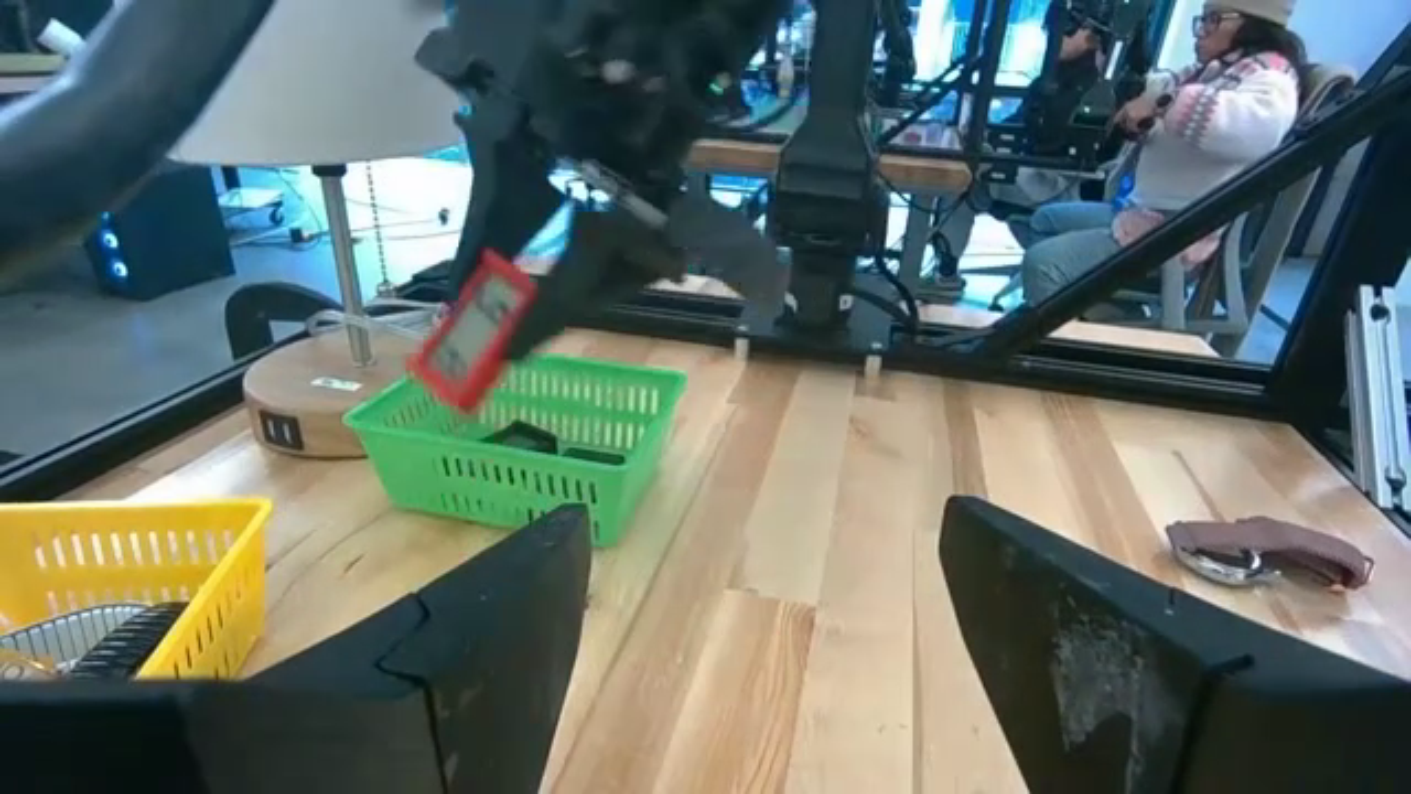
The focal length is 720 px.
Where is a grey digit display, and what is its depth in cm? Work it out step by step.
Location: (492, 305)
Opposite edges: (443, 374), (508, 283)
Size in pixels = √((508 - 443)² + (374 - 283)²) = 112 px
Actual size ≈ 4.6 cm
Depth = focal length × actual size / size in pixels = 720 × 4.6 / 112 = 29.6 cm
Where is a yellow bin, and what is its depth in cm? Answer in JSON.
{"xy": [91, 552], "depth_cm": 28.3}
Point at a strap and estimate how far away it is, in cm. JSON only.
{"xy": [1301, 552], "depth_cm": 34.9}
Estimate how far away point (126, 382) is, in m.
2.326
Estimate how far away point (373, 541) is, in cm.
36.0
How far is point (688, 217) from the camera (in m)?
0.247
